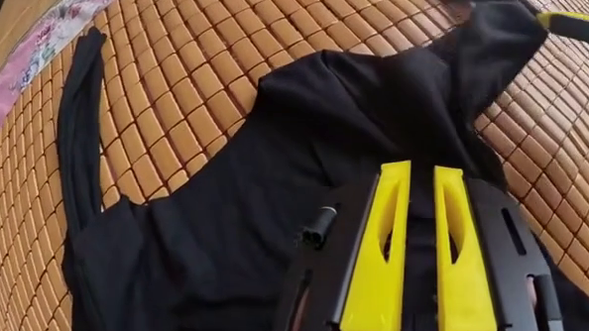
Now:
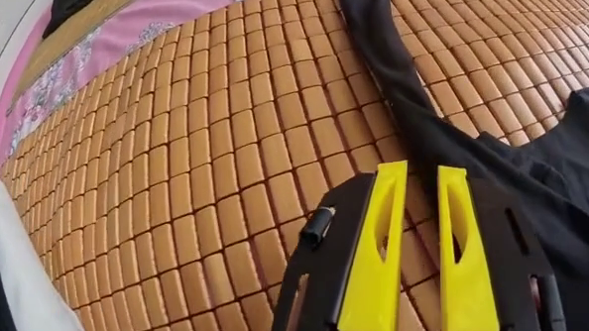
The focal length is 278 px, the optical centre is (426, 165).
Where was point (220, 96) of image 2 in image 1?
out of view
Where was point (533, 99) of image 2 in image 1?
[216, 103]
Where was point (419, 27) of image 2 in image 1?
[122, 61]
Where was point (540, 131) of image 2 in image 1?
[218, 143]
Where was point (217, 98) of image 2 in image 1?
out of view
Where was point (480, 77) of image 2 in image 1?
[162, 100]
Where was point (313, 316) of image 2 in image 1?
on the gripper
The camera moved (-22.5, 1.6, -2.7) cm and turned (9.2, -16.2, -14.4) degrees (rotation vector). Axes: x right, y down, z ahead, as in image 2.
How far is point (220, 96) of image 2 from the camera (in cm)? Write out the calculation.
Match in image 1: out of view, so can't triangulate
Depth by eye ≈ 23.0 cm
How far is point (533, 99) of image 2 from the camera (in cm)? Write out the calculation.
Match in image 1: (216, 103)
Lens distortion: too large to triangulate
Depth by eye ≈ 28.6 cm
